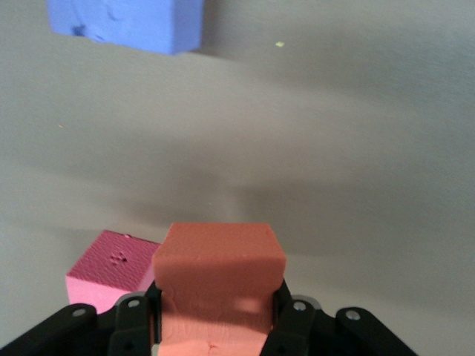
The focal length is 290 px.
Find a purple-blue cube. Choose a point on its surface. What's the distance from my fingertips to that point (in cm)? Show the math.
Where the fingertips would meet: at (221, 289), depth ≈ 16.4 cm
Purple-blue cube: at (162, 26), depth ≈ 13.4 cm
Ahead = object depth - fingertip depth = 13.4 - 16.4 = -3.0 cm
Right of the fingertips ≈ -2.6 cm
Down from the fingertips ≈ -13.5 cm
Total distance = √(ahead² + right² + down²) = √((-3.0)² + (-2.6)² + (-13.5)²) = 14.1 cm
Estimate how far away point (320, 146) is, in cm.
21.3
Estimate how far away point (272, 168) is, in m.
0.227
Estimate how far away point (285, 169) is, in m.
0.226
